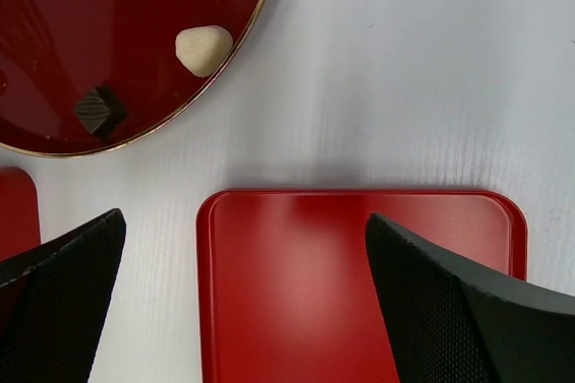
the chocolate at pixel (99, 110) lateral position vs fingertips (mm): 95 left
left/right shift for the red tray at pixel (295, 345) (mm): 31 right
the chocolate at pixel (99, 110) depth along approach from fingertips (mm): 112
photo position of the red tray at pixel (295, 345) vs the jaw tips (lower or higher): lower
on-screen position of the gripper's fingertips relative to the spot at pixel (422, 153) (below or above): below
